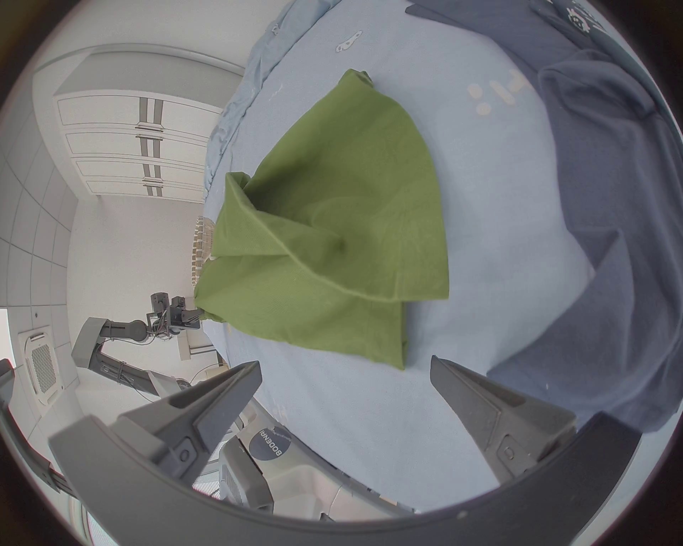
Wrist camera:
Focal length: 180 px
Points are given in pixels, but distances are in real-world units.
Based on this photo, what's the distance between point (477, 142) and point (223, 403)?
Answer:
18.0 centimetres.
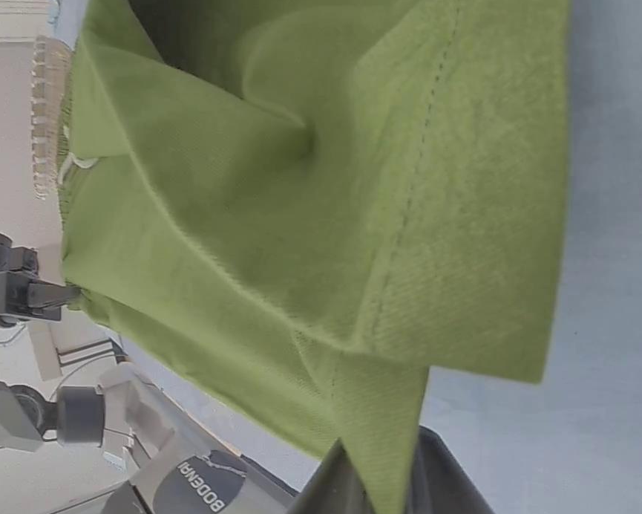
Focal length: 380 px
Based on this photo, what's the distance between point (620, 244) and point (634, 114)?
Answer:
2.8 centimetres.
